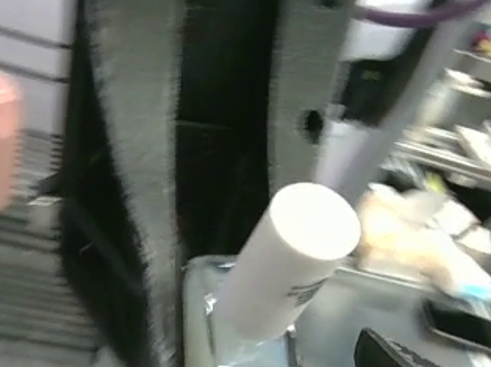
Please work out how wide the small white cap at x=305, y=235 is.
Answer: About 15 millimetres
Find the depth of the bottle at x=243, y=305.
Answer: About 119 millimetres
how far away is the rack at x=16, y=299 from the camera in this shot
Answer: About 674 millimetres
